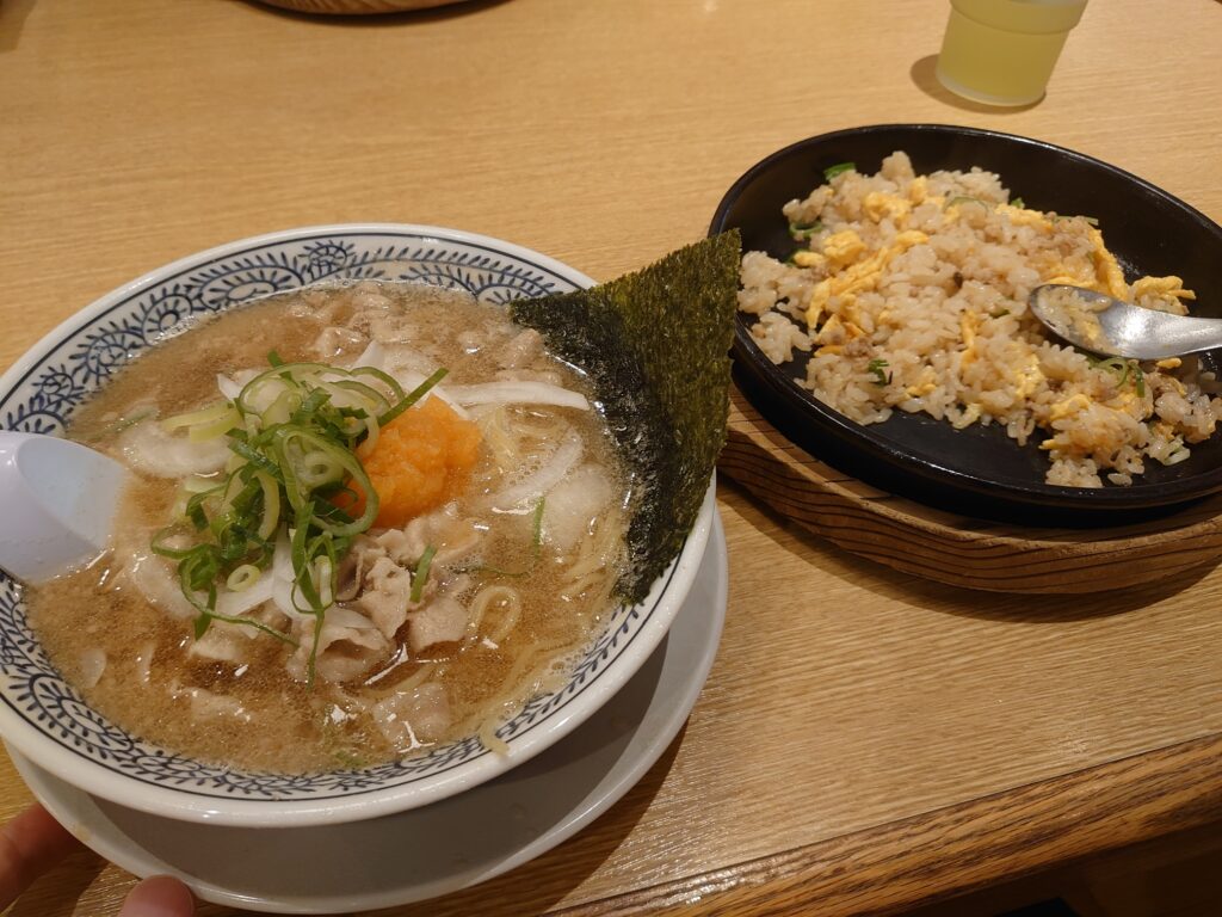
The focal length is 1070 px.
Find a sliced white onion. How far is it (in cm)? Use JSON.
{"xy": [517, 394], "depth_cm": 33.4}
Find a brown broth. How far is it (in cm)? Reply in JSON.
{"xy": [263, 674], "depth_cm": 27.3}
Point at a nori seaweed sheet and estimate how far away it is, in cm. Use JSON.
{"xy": [656, 385], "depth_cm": 31.7}
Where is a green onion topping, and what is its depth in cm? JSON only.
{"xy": [285, 486], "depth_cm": 27.3}
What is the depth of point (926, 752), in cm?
30.4
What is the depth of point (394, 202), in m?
0.475
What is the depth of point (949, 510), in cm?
33.6
